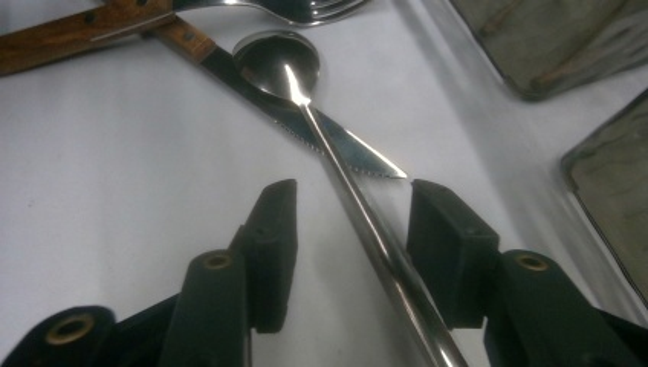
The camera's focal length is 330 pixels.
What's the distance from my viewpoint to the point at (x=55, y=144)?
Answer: 146 millimeters
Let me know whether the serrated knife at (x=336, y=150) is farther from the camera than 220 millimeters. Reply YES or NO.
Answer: NO
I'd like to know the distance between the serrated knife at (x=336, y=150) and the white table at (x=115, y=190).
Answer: 92 millimeters
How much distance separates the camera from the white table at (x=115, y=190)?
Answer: 136 millimeters
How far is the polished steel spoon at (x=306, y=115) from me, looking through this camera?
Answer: 139 millimeters
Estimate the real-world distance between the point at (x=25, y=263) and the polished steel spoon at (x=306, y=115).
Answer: 123 millimeters
